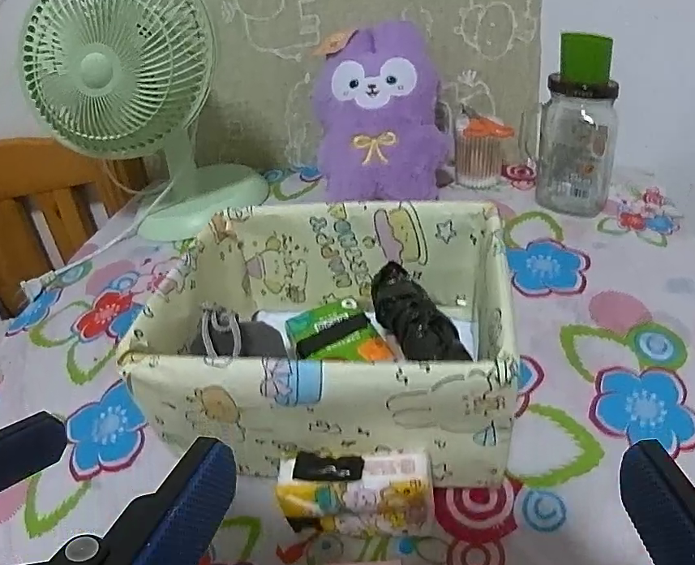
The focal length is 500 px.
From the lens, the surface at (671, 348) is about 0.31 m away.
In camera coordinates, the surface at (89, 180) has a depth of 0.70 m.
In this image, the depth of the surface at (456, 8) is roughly 0.51 m.
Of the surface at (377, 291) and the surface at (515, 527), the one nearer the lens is the surface at (515, 527).
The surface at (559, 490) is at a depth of 0.24 m.
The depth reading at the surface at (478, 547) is 0.22 m.
